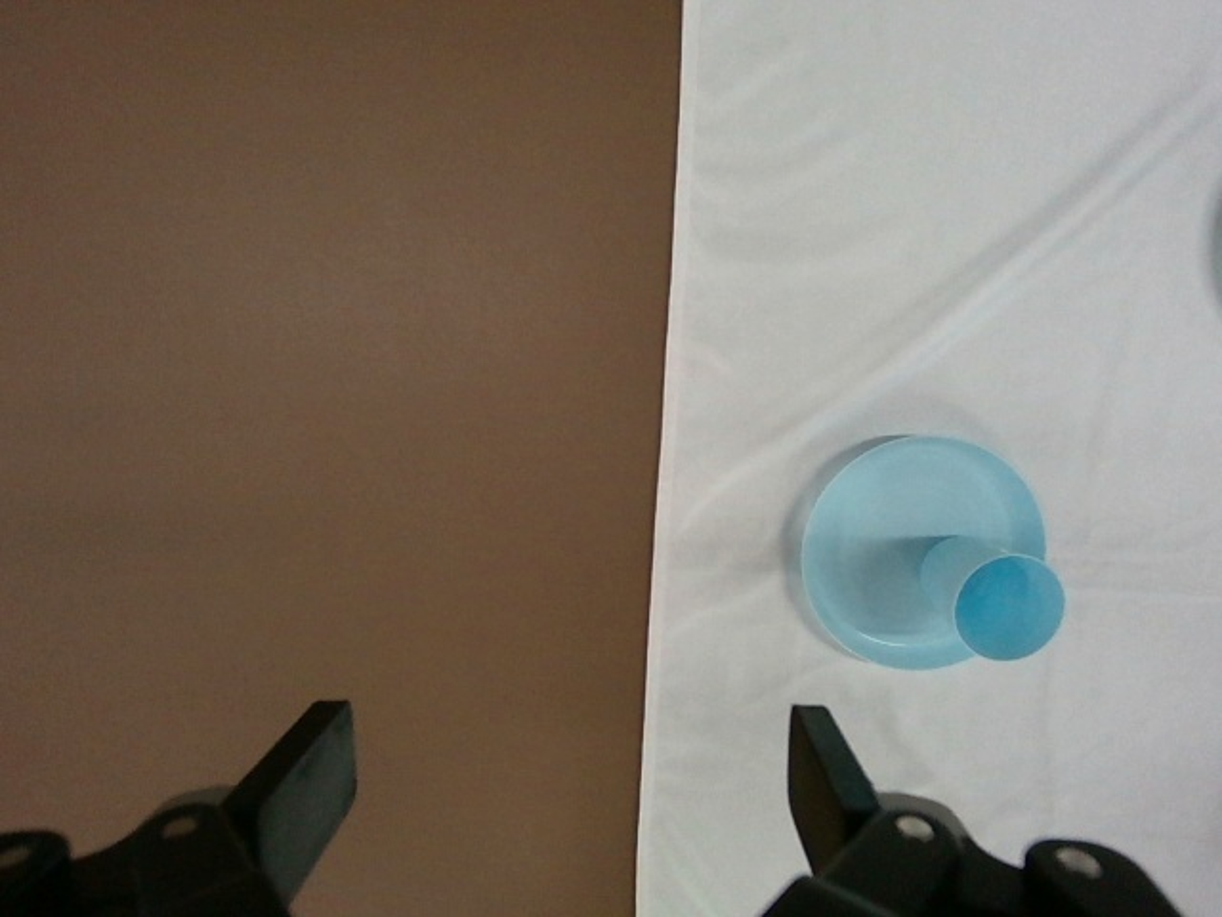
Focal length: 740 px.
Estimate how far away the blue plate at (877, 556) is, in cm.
56.8
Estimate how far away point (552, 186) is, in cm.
54.3
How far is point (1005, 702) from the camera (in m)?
0.59
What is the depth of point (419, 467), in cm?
57.7
